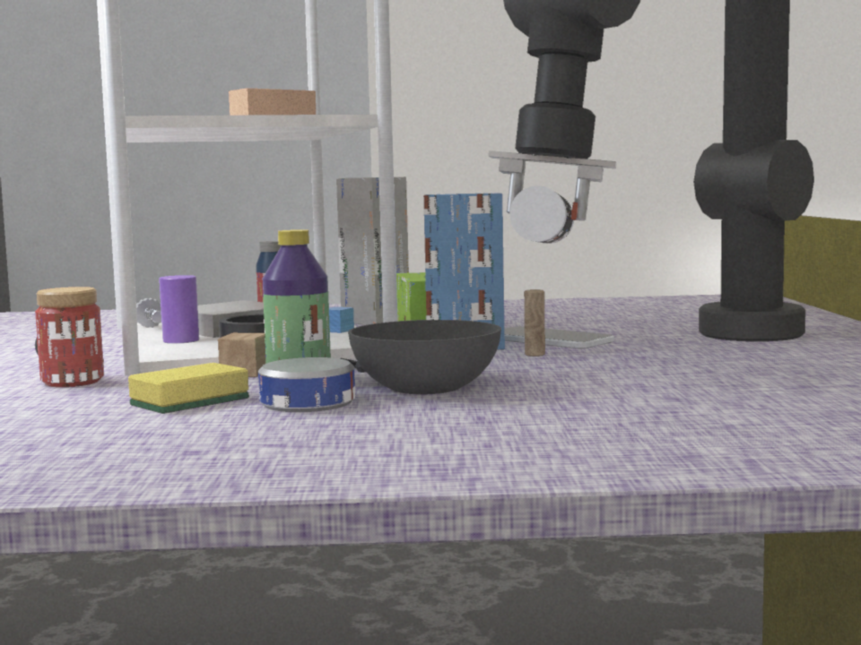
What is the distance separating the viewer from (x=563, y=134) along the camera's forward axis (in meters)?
1.05

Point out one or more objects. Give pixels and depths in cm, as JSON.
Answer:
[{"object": "bowl", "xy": [425, 357], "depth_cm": 96.1}, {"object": "box", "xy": [272, 102], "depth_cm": 140.2}]

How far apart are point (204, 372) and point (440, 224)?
0.36 metres

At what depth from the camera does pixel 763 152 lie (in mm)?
1246

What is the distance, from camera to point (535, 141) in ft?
3.46

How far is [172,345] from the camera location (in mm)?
1263

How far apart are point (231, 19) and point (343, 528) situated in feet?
17.82

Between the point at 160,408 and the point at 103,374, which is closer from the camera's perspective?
the point at 160,408

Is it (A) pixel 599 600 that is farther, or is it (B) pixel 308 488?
(A) pixel 599 600

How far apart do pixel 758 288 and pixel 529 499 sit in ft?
2.29

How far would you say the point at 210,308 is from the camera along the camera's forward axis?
1.38 meters

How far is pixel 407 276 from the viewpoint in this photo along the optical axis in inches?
53.64

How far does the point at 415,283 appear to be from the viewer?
1.29 m

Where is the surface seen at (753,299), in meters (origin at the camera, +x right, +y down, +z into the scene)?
(0.379, -0.027, 1.283)

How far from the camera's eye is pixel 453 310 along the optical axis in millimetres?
1246

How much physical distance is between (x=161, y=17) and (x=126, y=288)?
457.7cm

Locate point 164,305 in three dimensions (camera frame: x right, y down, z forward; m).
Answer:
(-0.309, -0.020, 1.273)

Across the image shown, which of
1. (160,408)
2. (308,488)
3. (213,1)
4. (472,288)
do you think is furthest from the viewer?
(213,1)
